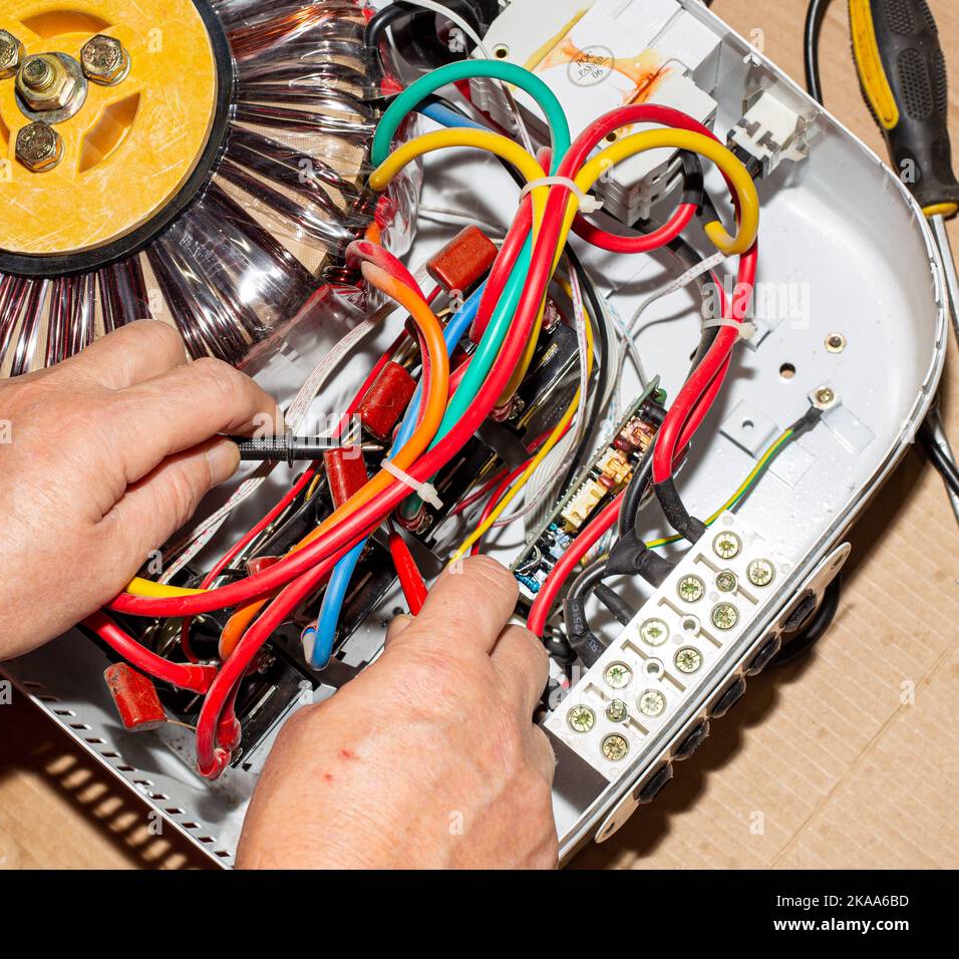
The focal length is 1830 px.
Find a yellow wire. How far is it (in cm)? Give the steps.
Position in the image: (538, 203)
Edge pixels: (125, 589), (699, 134)
Apparent size = sqrt((699 - 125)**2 + (589 - 134)**2) = 732 px
Real size ~ 24.9 cm
Distance from the camera = focal length * real size / apparent size = 1830 * 24.9 / 732 = 62.2 cm
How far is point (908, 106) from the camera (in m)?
0.755
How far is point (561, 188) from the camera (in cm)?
61.3
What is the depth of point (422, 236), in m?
0.710
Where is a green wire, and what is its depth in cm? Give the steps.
Position in the image: (525, 253)
Edge pixels: (449, 430), (477, 60)
Apparent size = sqrt((477 - 449)**2 + (430 - 60)**2) = 371 px
Real size ~ 12.8 cm
Distance from the camera = focal length * real size / apparent size = 1830 * 12.8 / 371 = 63.1 cm
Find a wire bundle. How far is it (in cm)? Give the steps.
Position in the image: (474, 378)
Edge pixels: (198, 754), (677, 112)
Apparent size = sqrt((677 - 198)**2 + (754 - 112)**2) = 801 px
Real size ~ 26.8 cm
Distance from the camera = focal length * real size / apparent size = 1830 * 26.8 / 801 = 61.2 cm
